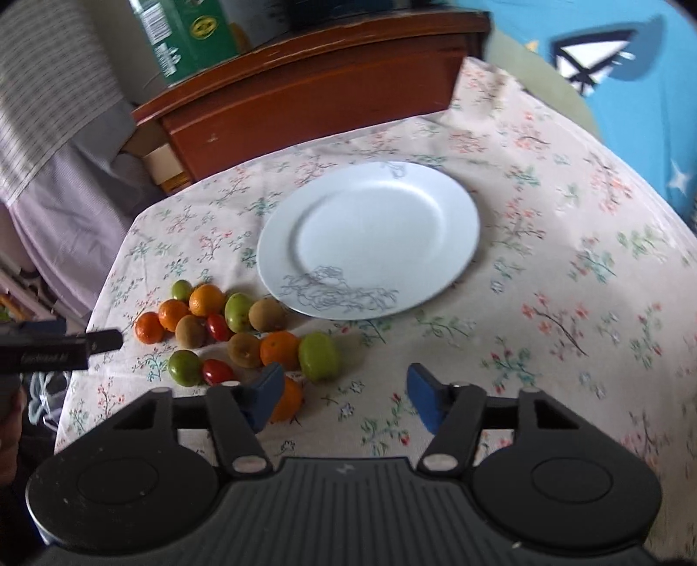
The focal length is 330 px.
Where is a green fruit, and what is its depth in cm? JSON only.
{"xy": [319, 355], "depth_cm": 20.8}
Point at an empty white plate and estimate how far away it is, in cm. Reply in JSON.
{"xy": [368, 237], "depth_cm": 29.0}
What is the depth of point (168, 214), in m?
0.43
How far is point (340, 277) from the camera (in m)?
0.27
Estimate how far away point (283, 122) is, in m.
0.39
